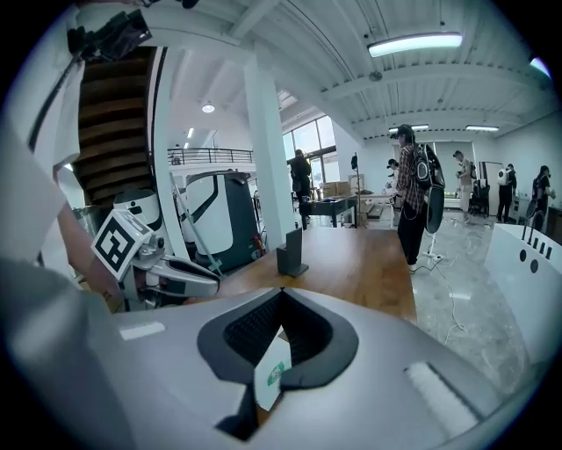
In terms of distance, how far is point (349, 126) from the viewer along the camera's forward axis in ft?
10.345

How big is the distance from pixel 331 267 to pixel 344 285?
10.4 centimetres

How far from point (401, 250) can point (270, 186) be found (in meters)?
1.031

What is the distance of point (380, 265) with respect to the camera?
398 mm

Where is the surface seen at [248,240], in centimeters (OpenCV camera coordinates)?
(-38.2, 19.2, 143.6)

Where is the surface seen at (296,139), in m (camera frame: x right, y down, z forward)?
(0.787, -4.768, 6.804)

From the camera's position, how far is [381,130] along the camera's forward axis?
10.477ft

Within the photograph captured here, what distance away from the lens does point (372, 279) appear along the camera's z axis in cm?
34.8

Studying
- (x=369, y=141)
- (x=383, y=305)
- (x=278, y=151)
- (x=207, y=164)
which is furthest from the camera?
(x=207, y=164)

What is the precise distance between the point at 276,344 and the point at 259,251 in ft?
4.395

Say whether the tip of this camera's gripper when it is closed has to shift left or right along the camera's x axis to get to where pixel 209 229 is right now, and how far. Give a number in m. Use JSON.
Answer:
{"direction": "left", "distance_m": 0.707}

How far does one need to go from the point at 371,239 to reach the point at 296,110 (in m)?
7.399

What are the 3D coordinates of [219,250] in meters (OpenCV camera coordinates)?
(-0.633, 0.282, 1.255)

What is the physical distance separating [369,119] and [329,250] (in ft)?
14.458

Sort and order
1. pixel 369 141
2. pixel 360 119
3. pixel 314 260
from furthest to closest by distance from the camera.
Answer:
pixel 369 141 > pixel 360 119 > pixel 314 260

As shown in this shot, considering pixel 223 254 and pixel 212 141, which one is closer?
pixel 223 254

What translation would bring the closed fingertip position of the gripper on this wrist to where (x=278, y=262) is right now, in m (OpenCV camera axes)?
(-0.007, 0.091, 0.368)

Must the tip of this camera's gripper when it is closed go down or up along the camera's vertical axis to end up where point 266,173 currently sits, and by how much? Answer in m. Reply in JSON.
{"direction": "up", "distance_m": 0.497}

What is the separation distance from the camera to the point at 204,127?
4869 millimetres

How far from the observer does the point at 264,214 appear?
4.258ft

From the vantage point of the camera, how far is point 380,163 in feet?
13.769

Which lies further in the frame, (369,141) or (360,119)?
(369,141)

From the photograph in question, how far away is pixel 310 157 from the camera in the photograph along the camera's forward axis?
658.4cm

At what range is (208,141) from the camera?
5.699 m

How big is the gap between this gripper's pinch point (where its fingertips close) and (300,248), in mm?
384

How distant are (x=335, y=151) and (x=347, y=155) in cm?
79.0

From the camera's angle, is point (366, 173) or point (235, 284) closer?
point (235, 284)
